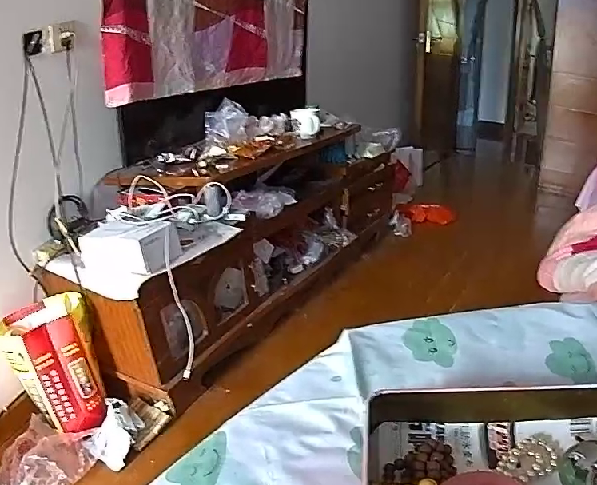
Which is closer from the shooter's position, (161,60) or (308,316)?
(161,60)

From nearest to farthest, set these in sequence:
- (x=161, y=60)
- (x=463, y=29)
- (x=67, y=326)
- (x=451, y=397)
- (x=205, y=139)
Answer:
(x=451, y=397) < (x=67, y=326) < (x=161, y=60) < (x=205, y=139) < (x=463, y=29)

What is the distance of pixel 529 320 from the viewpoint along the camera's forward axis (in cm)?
40.4

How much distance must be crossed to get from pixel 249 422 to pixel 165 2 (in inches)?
52.76

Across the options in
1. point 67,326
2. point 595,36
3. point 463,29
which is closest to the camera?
point 67,326

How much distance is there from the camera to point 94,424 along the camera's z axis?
117.7 cm

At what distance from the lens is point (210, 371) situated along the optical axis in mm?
1383

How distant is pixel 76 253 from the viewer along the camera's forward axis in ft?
3.957

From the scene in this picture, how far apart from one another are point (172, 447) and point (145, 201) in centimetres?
67.6

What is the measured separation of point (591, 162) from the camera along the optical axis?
269.4 centimetres

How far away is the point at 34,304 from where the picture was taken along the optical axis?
1238 mm

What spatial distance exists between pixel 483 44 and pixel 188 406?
4.292 meters

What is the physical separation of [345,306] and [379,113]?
4.970 feet

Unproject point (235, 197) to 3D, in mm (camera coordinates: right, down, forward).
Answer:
(-195, -141, 1502)

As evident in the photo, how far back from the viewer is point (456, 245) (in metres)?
2.139

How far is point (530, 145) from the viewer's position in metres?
3.773

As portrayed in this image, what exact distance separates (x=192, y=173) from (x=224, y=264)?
0.869 ft

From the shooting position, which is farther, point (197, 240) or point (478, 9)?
point (478, 9)

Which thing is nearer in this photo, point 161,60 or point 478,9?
point 161,60

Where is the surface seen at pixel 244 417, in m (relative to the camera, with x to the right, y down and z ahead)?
(-0.041, 0.119, 0.330)

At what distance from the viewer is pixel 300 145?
152.4 centimetres

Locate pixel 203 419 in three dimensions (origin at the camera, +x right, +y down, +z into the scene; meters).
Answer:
(-0.260, 0.436, 1.203)

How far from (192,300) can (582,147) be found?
2.600m
